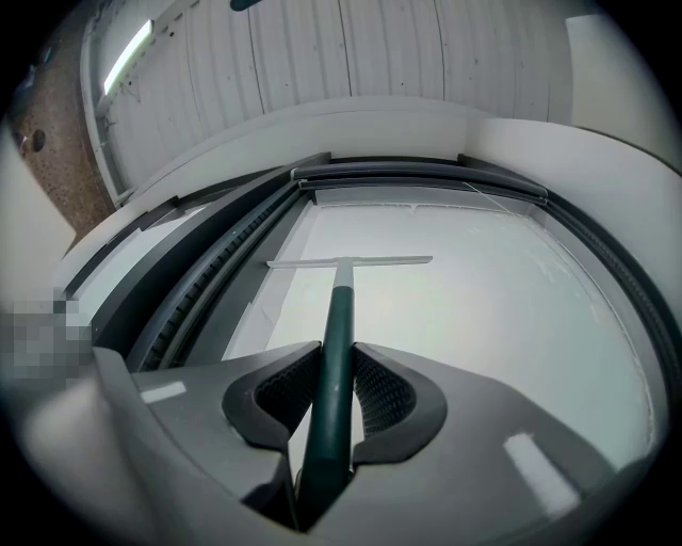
[INFO] the squeegee at pixel (x=338, y=320) z distance from camera (cm): 11.5
[INFO] farther-by the spot at pixel (x=417, y=265) vs the spot at pixel (x=243, y=314) (cm): 5.6
[INFO] far object the spot at pixel (x=201, y=315) vs the spot at pixel (x=278, y=303): spot at pixel (x=278, y=303)
[INFO] distance from camera to the spot at pixel (x=391, y=397) (cm): 6.3
[INFO] the spot at pixel (x=375, y=415) depth (cm): 7.1
